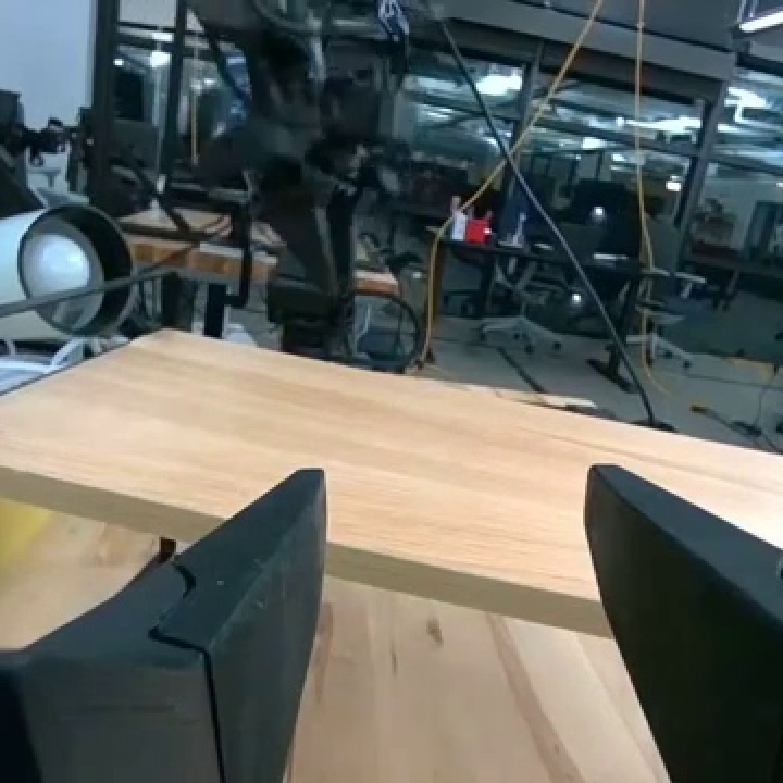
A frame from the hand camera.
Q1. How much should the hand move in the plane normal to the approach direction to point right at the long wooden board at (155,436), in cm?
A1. 10.6 cm left, 5.6 cm down

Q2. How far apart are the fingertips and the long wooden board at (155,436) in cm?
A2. 19.4 cm

